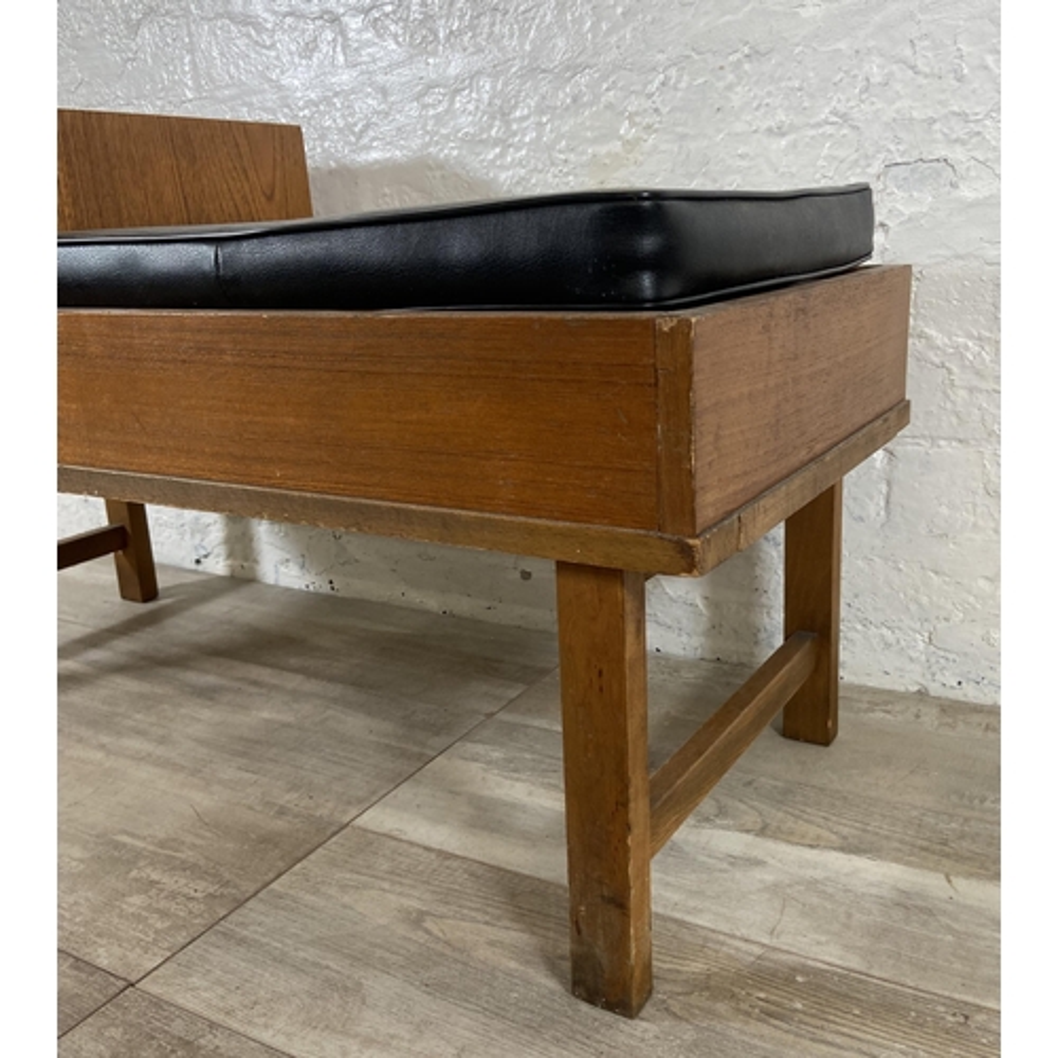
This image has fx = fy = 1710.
Input: How wide does the chair leg foot at [606, 783] measure, in millimetres?
Output: Approx. 48mm.
Input: what is distance of the teak side panel at [373, 405] to the camera
Give it in millimetres.
Output: Approx. 1029mm.
Input: Whats the length of the chair leg foot at [606, 783]
Give it in millimetres.
Output: Approx. 268mm.
Input: Give the 3D distance separating the chair leg foot at [606, 783] and the teak side panel at [373, 405]. Give it in millimetres.
Output: Approx. 267mm.
